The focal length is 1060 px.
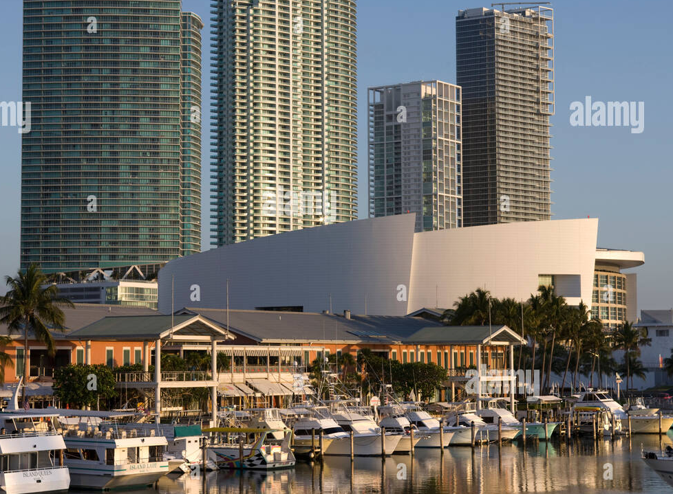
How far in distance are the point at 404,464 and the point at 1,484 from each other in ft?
106

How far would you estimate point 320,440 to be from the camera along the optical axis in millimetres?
71078

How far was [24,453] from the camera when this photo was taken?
157 feet

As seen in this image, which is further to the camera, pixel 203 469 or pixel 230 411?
pixel 230 411

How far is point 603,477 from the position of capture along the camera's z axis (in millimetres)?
65260

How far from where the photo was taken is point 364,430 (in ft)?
252

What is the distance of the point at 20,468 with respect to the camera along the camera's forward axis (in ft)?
157

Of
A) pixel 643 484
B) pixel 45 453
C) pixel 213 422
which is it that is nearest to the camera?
pixel 45 453

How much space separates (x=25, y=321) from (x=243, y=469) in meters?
20.9

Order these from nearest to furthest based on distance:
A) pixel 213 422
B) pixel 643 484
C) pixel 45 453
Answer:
pixel 45 453, pixel 643 484, pixel 213 422

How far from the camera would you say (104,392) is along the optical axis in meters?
72.4

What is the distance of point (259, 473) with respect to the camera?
6414cm

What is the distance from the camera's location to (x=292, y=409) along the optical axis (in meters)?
78.0

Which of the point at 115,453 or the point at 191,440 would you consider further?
the point at 191,440

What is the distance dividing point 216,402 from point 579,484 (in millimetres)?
27677

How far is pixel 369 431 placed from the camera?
77.1 meters

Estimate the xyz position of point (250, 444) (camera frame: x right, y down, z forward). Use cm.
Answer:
(-560, 1289, 6898)

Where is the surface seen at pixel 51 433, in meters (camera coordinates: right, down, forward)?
(-13.93, 9.11, 51.26)

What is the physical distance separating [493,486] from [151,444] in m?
19.7

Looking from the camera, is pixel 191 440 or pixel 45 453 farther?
pixel 191 440

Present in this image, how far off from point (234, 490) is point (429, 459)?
22721mm

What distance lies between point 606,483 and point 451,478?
29.4 ft

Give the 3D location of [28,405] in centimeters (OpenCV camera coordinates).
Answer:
(-1891, 977, 6441)
